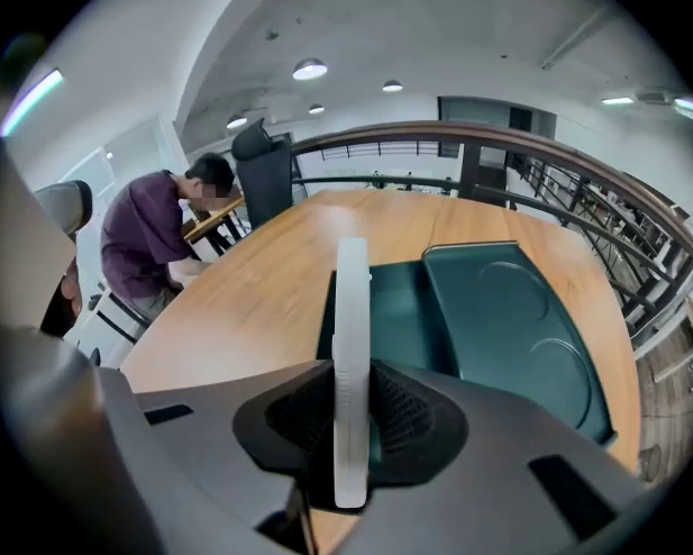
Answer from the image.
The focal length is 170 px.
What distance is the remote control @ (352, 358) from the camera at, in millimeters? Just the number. 98
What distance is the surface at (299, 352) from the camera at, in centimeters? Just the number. 23.8
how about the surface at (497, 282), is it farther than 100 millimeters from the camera yes
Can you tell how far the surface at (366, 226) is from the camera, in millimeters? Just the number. 440
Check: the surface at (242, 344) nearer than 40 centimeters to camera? yes
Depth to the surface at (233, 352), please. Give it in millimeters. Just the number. 251
